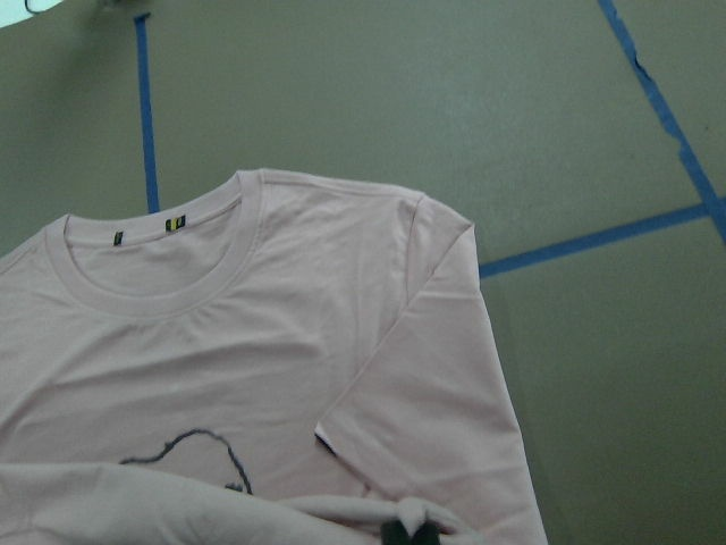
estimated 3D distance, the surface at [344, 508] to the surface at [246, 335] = 14 cm
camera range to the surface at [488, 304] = 36 cm
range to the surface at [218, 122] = 46 cm
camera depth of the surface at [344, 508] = 30 cm
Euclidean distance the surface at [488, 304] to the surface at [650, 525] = 16 cm
